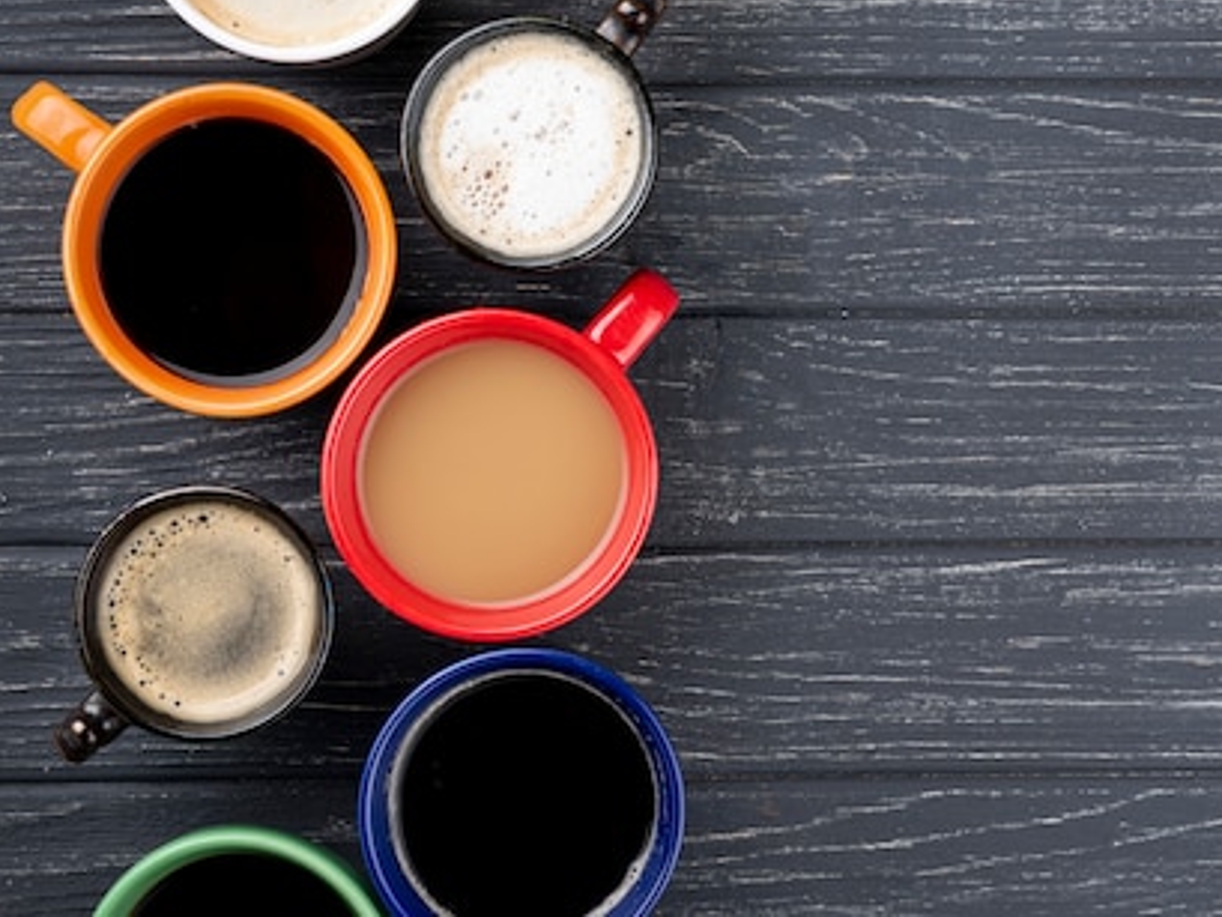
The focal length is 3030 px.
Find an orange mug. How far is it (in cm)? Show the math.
Location: (219, 243)
Endpoints: (22, 97), (363, 347)
Apparent size = √((363 - 22)² + (347 - 97)²) = 423 px
True size ≈ 11.6 cm
Depth = focal length · true size / apparent size = 3030 · 11.6 / 423 = 83.1 cm
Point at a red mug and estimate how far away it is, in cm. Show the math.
Location: (497, 467)
Endpoints: (371, 592), (670, 285)
Apparent size = √((670 - 371)² + (592 - 285)²) = 429 px
True size ≈ 11.9 cm
Depth = focal length · true size / apparent size = 3030 · 11.9 / 429 = 84.0 cm
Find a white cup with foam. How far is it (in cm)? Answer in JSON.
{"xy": [536, 135], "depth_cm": 84.5}
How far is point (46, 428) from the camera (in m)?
0.86
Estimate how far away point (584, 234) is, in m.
0.84
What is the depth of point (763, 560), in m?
0.88
